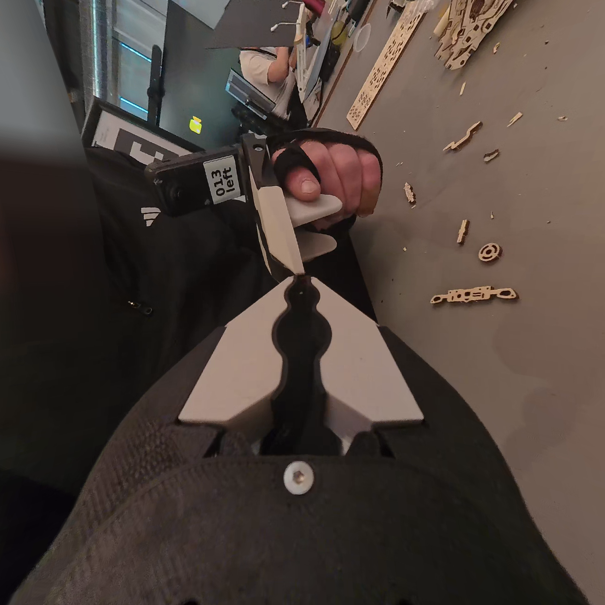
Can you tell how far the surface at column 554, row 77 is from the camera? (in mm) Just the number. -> 169
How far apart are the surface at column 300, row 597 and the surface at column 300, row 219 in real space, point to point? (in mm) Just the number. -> 162
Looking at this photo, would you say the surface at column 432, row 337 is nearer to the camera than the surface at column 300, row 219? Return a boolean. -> False
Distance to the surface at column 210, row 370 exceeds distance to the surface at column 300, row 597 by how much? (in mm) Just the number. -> 40
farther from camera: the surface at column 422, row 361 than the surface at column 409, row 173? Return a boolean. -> False
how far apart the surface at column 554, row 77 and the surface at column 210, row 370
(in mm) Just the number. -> 275
